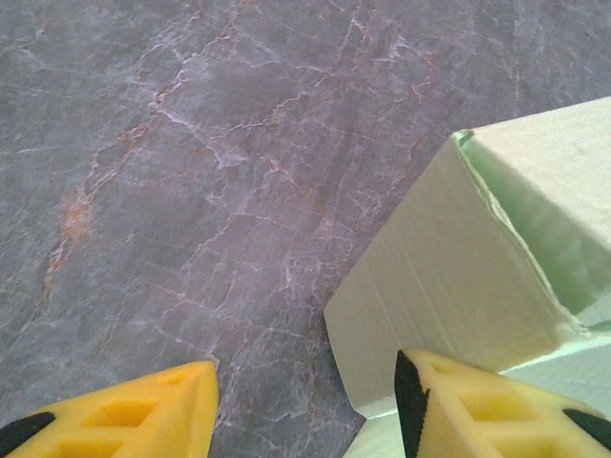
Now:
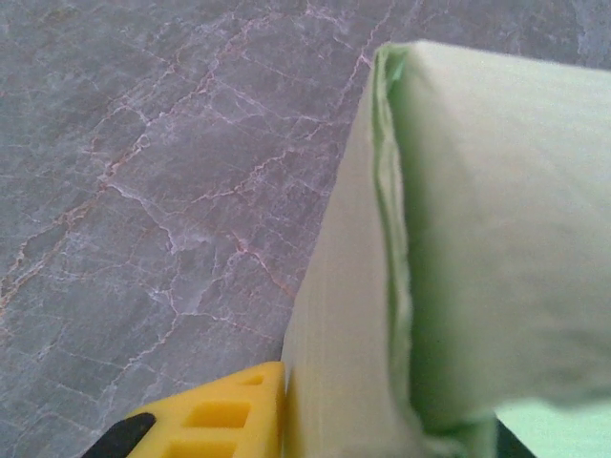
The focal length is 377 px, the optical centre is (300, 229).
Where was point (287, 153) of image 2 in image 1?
[301, 95]
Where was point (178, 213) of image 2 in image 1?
[220, 137]
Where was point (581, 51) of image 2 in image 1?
[517, 33]
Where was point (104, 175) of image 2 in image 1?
[153, 102]
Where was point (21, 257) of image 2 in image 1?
[96, 165]
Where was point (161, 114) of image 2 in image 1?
[194, 54]
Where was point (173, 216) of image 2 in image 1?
[216, 139]
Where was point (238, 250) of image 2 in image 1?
[271, 168]
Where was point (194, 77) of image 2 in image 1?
[217, 24]
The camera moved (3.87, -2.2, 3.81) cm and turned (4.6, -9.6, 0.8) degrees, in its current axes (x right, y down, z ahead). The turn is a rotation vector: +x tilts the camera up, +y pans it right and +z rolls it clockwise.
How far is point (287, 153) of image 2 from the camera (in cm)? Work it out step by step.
Match in image 1: (301, 95)
Lens distortion: small
Without the rotation = (301, 95) rotated by (-4.6, 9.6, -0.8) degrees = (362, 126)
Shift in x = 362 − 287 = 75 px
Pixels from centre = 362 − 300 = 62 px
Depth = (focal length × move right − pixels from centre × move ahead) ÷ shift = (377 × 3.87 − 62 × 3.81) ÷ 75 = (1458.99 − 236.22) ÷ 75 = 1222.77 ÷ 75 = 16.3 cm
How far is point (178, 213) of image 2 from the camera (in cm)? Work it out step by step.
Match in image 1: (220, 137)
Lens distortion: small
Without the rotation = (220, 137) rotated by (-4.6, 9.6, -0.8) degrees = (284, 171)
Shift in x = 284 − 178 = 106 px
Pixels from centre = 284 − 300 = -16 px
Depth = (focal length × move right − pixels from centre × move ahead) ÷ shift = (377 × 3.87 − (-16) × 3.81) ÷ 106 = (1458.99 − (-60.96)) ÷ 106 = 1519.95 ÷ 106 = 14.3 cm
